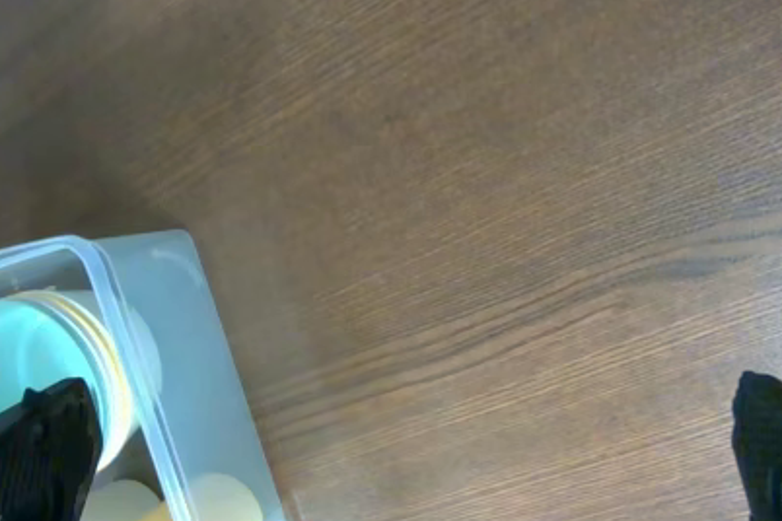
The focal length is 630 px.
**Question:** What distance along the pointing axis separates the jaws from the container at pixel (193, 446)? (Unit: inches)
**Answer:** Around 6.8 inches.

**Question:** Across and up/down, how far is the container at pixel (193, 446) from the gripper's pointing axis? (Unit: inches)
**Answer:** Left 4.4 inches; down 7.7 inches.

